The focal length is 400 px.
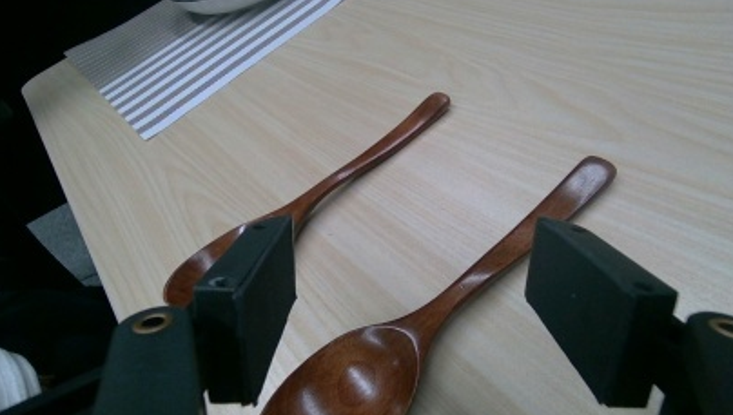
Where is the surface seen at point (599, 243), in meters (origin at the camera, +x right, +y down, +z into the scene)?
(0.050, 0.008, 0.082)

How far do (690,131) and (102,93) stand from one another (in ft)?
1.571

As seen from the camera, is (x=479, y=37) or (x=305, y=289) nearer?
(x=305, y=289)

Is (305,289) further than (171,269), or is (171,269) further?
(171,269)

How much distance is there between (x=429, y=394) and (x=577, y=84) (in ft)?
0.602

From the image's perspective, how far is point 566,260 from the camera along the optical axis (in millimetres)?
84

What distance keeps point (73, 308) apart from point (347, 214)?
0.270m

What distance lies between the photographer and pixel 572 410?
127mm

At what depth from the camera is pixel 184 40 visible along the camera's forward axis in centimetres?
42.5

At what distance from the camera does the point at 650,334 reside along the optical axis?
6.6 cm

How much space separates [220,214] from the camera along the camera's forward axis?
236 mm

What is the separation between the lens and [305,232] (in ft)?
0.684

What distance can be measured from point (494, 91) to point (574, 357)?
0.186 m

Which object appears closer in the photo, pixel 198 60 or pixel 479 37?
pixel 479 37

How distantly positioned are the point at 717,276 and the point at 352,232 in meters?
0.147

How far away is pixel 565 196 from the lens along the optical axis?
0.563 feet

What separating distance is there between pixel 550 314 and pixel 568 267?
0.014 metres

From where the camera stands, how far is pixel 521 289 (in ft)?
0.514

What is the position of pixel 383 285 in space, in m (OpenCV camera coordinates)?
(0.008, 0.035, 0.176)

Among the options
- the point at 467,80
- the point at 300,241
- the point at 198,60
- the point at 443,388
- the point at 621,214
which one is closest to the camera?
the point at 443,388

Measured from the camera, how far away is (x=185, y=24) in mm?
456

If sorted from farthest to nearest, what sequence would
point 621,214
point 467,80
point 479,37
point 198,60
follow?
1. point 198,60
2. point 479,37
3. point 467,80
4. point 621,214

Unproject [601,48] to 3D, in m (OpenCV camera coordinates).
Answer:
(0.139, -0.095, 0.231)
